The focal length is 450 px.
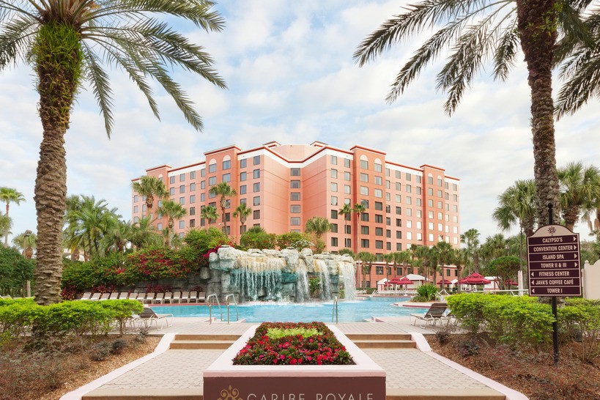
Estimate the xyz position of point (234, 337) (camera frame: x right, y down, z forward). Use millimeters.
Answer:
(-1657, 3492, 11224)

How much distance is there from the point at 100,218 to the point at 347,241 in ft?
135

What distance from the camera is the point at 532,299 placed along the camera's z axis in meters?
10.1

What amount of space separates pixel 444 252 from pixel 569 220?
1340 inches

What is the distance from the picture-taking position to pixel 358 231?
7257cm

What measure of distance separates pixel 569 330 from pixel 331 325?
236 inches

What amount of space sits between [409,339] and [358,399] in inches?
242

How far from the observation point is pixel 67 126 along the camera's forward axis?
32.4ft

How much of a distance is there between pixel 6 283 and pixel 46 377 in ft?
89.9

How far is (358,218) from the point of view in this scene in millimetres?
72920

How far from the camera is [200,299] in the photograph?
32455 millimetres

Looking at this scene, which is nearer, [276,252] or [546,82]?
[546,82]

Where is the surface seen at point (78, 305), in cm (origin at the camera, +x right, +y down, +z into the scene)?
(-461, 221, 919)

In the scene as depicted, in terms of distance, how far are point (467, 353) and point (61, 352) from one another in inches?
314

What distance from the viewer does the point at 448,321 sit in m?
12.2

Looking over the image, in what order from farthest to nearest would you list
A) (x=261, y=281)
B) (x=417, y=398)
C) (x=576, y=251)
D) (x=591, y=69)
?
(x=261, y=281)
(x=591, y=69)
(x=576, y=251)
(x=417, y=398)

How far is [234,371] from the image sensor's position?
18.1ft

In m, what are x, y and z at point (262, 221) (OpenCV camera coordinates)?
(-5.99, 3.49, 71.08)

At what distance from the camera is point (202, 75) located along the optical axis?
41.6 feet

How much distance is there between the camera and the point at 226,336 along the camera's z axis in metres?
11.3

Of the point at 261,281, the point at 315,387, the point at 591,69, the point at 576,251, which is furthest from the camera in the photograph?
the point at 261,281

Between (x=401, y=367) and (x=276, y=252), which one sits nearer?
(x=401, y=367)

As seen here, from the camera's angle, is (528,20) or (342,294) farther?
(342,294)
